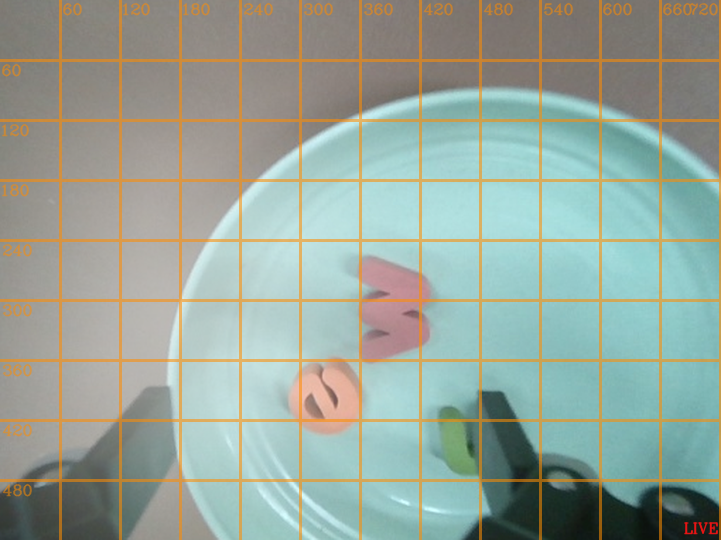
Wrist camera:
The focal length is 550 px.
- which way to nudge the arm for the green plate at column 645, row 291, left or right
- right
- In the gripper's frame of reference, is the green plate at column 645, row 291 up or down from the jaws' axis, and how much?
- up by 29 mm
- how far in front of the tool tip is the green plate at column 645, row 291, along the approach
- 22 mm
